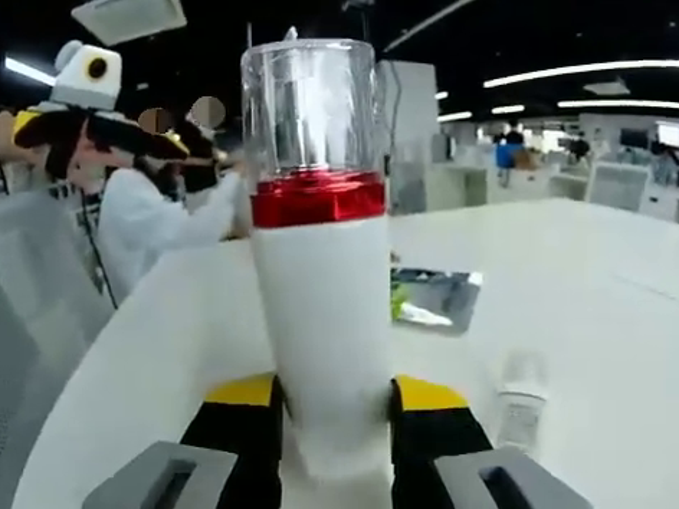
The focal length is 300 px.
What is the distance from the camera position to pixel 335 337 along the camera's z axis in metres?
0.08

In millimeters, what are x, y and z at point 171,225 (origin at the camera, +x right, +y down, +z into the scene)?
(-408, -68, 659)

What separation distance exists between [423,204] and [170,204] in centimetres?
385.6

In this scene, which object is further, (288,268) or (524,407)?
(524,407)

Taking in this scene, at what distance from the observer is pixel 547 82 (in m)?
3.74

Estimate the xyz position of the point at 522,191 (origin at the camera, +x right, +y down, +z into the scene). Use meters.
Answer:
(1.619, -0.531, 2.294)

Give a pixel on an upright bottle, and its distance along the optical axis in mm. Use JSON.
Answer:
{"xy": [318, 268], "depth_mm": 76}

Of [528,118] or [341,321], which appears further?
[528,118]

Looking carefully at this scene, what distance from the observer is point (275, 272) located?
0.263 feet

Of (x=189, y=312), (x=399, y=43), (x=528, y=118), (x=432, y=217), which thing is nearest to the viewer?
(x=189, y=312)

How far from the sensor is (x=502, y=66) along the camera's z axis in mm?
4058

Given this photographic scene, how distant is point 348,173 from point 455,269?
31.2 centimetres

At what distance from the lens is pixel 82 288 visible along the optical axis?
0.25m

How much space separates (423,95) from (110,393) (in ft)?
17.10

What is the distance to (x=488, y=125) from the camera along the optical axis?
15.483ft

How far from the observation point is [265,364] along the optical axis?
205 millimetres

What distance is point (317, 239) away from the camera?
7.4 cm

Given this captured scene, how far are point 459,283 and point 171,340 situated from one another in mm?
284
